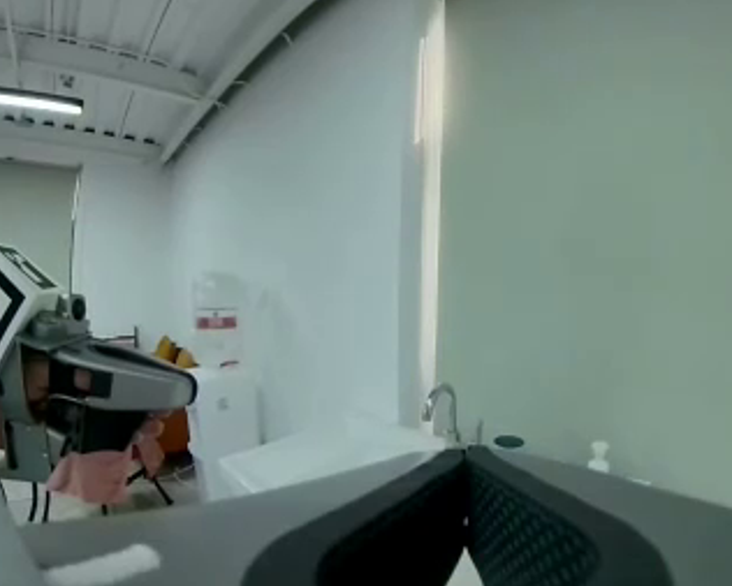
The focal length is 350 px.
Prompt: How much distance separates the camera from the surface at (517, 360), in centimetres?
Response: 95.9 cm

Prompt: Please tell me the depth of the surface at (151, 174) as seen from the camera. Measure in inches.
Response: 162.9 in

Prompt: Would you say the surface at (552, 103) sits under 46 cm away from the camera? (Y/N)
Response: N

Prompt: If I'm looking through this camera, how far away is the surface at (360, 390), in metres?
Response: 1.267 m

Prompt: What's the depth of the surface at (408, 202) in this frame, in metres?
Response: 1.117 m

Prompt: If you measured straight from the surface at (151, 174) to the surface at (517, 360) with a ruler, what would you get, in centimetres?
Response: 474.9 cm

